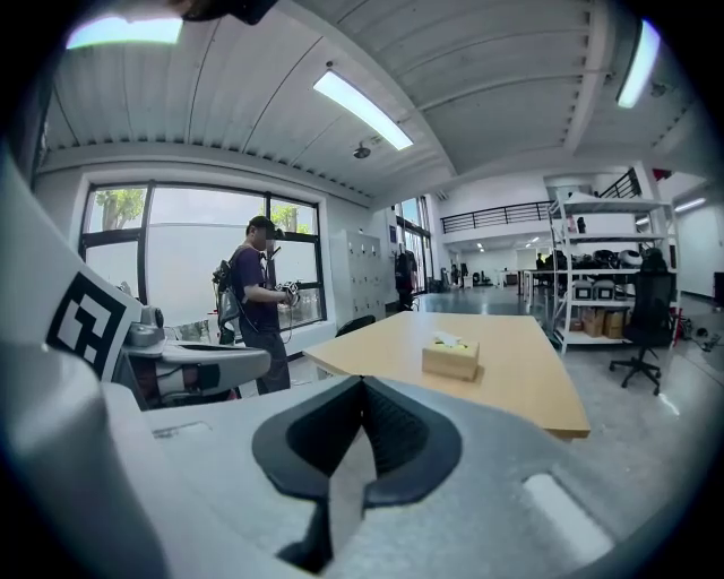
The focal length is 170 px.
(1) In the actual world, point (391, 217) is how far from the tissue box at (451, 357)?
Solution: 4.19 m
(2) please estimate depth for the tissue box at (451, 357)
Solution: 0.43 m
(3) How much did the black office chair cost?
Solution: The photo can't tell us the chair's price.
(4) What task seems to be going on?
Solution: Teleoperating a robot at a table
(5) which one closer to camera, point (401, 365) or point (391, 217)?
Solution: Point (401, 365)
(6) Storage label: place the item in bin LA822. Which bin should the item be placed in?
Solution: The item should go in bin LA822.
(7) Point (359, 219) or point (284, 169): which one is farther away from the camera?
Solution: Point (359, 219)
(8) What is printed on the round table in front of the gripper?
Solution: The table is rectangular, with a plain top.
